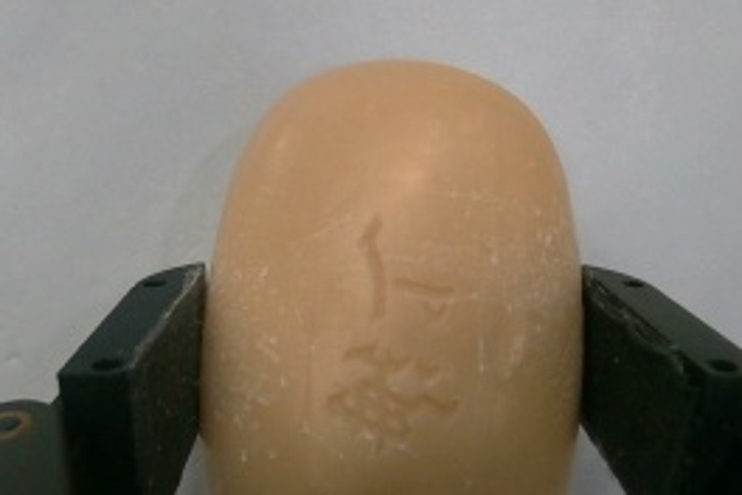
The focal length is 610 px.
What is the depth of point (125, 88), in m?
0.119
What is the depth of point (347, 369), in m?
0.075
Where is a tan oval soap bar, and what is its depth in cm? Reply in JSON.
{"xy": [392, 330], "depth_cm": 7.6}
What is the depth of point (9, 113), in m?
0.118
